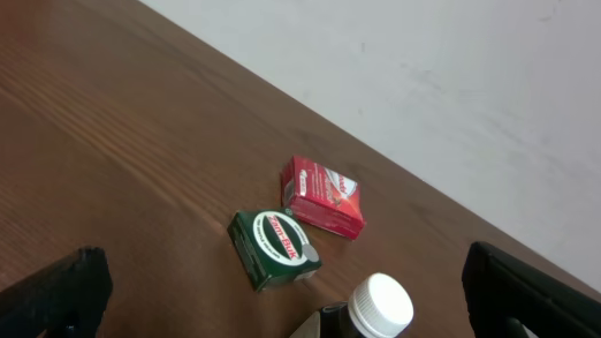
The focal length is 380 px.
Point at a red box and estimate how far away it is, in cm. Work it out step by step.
Position in the image: (319, 193)
Edge pixels: (281, 178), (361, 216)
Span in the image = sqrt((361 - 281)^2 + (216 - 178)^2) = 89 px
True span ≈ 9.4 cm
Depth = focal length * true span / span in the image = 380 * 9.4 / 89 = 40.1 cm
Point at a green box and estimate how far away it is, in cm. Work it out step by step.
Position in the image: (279, 256)
Edge pixels: (258, 211), (290, 280)
Span in the image = sqrt((290 - 258)^2 + (280 - 211)^2) = 76 px
True span ≈ 6.2 cm
Depth = focal length * true span / span in the image = 380 * 6.2 / 76 = 31.0 cm
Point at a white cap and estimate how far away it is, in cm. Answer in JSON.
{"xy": [381, 307], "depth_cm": 19.2}
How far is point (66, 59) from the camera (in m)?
0.42
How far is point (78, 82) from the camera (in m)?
0.40
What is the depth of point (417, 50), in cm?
55.7
